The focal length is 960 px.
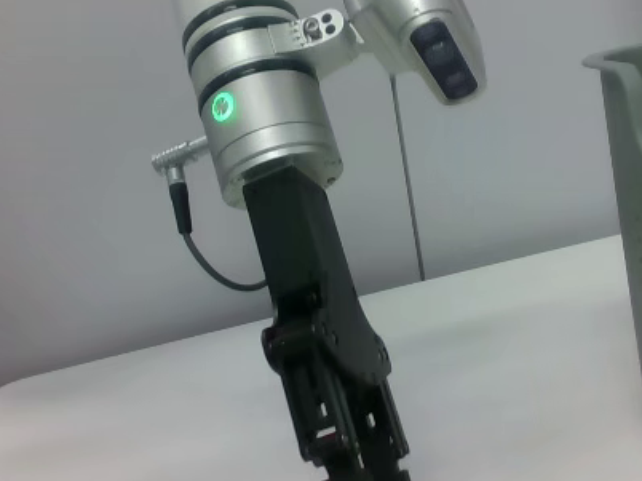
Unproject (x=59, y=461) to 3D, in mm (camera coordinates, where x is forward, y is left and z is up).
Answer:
(603, 159, -134)

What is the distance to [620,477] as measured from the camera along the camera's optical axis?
1.560ft

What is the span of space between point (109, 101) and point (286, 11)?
1.107 feet

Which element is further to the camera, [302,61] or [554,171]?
[554,171]

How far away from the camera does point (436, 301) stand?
747mm

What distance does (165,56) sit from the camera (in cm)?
74.8

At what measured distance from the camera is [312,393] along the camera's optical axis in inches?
15.13

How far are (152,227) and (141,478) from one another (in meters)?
0.265

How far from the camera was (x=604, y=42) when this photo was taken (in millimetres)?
812

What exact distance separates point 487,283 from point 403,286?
7.0cm

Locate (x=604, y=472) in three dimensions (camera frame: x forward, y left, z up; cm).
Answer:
(48.3, -13.9, -11.4)

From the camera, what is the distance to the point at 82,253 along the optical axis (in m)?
0.775

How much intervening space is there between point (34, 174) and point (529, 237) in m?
0.418

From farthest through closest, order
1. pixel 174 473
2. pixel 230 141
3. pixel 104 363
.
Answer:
1. pixel 104 363
2. pixel 174 473
3. pixel 230 141

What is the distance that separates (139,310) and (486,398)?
13.00 inches

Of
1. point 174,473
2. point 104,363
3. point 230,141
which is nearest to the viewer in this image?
point 230,141

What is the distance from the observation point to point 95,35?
73.5 centimetres

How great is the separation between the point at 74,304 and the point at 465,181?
339 mm

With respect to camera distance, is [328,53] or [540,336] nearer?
[328,53]

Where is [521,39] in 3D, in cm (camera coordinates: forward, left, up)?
(79.8, -16.7, 16.8)

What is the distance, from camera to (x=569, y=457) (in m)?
0.500

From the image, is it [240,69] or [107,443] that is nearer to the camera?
[240,69]

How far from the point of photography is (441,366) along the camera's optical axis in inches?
24.90
